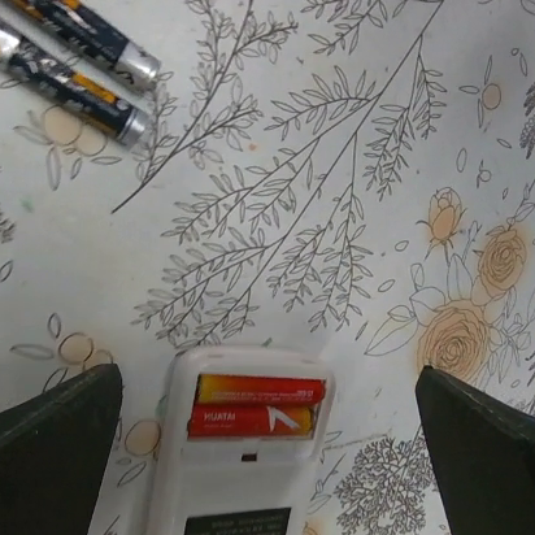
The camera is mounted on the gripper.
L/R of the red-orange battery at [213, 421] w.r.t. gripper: left
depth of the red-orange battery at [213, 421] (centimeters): 15.5
